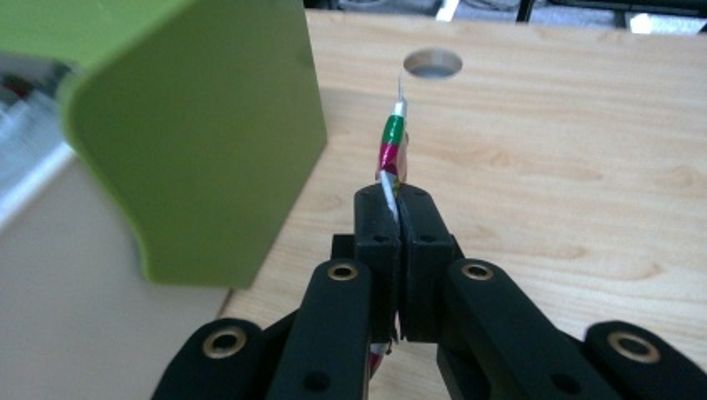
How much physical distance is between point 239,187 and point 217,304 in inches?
2.35

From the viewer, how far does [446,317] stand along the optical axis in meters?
0.08

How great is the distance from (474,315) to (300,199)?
17.5 cm

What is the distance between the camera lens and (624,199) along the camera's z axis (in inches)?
8.11

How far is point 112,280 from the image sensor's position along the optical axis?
0.367ft

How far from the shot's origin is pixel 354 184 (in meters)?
0.23

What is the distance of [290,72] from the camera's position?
0.19m

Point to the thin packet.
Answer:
[392, 145]

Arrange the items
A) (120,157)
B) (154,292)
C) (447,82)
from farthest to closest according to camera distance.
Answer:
(447,82)
(154,292)
(120,157)

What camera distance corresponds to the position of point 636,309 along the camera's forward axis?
0.547 ft

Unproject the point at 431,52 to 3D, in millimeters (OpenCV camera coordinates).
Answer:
(71, -135, 330)

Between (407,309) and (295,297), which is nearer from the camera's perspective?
(407,309)

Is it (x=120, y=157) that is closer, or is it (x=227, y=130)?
(x=120, y=157)

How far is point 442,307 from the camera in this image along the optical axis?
0.08 metres

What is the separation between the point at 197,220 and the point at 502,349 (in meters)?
0.12

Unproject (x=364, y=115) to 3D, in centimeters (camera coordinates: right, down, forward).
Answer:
(0.9, -6.3, 27.4)

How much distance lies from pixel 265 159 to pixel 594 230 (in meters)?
0.18

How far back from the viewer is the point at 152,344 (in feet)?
0.45
